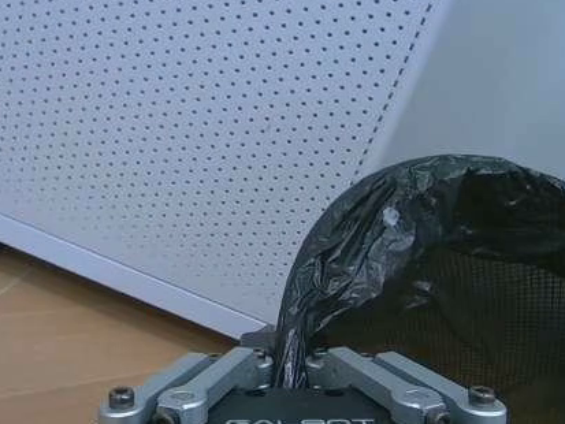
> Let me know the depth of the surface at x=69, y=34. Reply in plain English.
The surface at x=69, y=34 lies at roughly 63.3 cm from the camera.
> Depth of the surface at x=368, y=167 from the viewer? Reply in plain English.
The camera is separated from the surface at x=368, y=167 by 64.8 cm.
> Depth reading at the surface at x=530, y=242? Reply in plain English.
The estimated depth of the surface at x=530, y=242 from the camera is 26.6 cm.
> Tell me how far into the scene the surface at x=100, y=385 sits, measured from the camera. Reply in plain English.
The range from the camera to the surface at x=100, y=385 is 65.7 cm.
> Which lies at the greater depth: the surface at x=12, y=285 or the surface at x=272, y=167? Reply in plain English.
In this photo, of the surface at x=12, y=285 and the surface at x=272, y=167, the more distant one is the surface at x=12, y=285.
